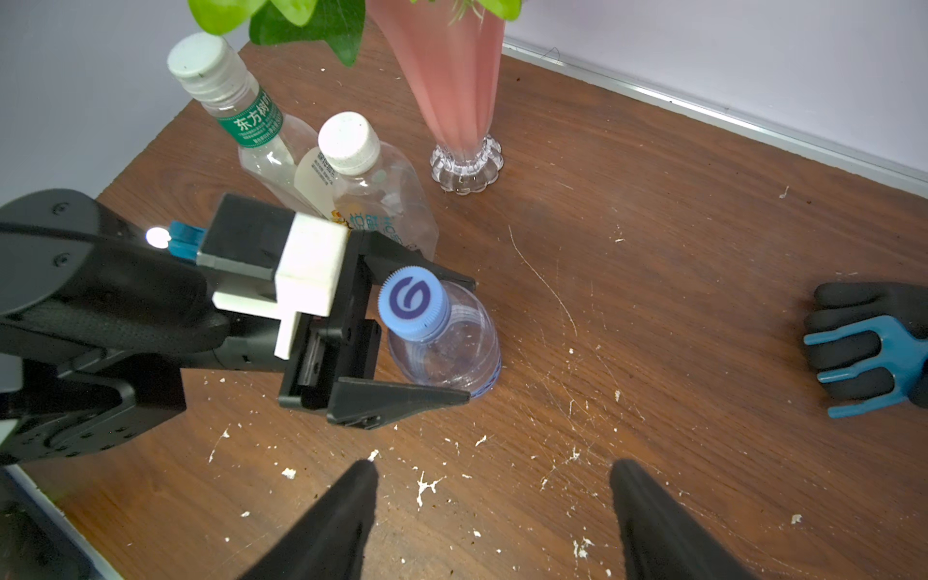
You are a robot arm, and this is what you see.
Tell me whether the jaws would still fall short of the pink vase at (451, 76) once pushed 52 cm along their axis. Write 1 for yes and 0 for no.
0
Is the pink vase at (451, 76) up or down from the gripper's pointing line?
Go up.
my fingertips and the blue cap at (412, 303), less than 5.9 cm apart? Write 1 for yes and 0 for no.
0
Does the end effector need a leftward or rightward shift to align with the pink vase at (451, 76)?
Left, as far as I can tell.
